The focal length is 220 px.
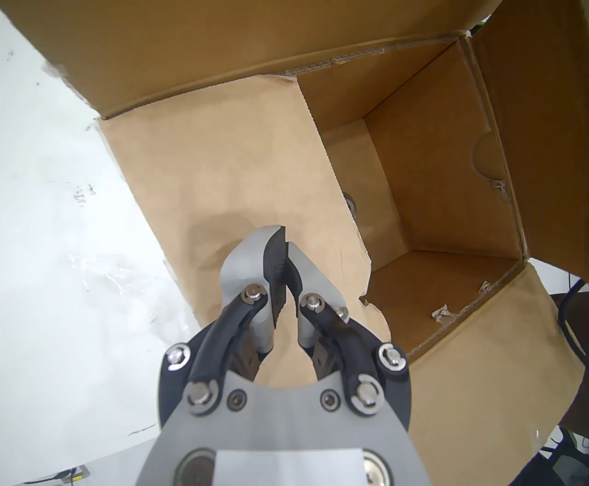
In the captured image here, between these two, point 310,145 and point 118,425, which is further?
point 118,425

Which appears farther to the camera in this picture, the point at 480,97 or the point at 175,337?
the point at 175,337

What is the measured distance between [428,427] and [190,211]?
0.754ft

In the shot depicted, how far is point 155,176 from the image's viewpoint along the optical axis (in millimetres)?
119

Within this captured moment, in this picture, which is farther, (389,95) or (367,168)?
(367,168)

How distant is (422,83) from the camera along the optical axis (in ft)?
0.77

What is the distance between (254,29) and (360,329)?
145 millimetres

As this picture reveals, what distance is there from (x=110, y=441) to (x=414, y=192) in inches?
20.84

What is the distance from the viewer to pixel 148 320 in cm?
26.4

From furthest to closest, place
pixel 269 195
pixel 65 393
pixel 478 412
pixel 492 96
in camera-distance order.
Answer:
pixel 65 393, pixel 492 96, pixel 478 412, pixel 269 195

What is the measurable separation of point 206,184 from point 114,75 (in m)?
0.06

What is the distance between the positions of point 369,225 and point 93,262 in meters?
0.37

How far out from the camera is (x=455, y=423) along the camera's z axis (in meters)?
0.16

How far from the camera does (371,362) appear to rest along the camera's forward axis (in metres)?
0.07

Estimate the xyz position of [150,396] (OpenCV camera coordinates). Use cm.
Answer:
(-17.4, 19.3, 26.7)

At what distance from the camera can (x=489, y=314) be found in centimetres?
19.0

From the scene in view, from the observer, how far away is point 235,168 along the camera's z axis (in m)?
0.13

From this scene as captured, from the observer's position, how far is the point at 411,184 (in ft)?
1.02

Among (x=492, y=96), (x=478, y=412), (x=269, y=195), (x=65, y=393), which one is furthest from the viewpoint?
(x=65, y=393)

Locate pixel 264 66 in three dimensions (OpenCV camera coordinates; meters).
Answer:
(-0.013, -0.108, 0.128)

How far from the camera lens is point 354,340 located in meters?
0.08

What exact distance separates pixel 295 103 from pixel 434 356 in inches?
8.67

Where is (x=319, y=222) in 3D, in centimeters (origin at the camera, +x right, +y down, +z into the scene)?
(2.2, -1.5, 14.7)
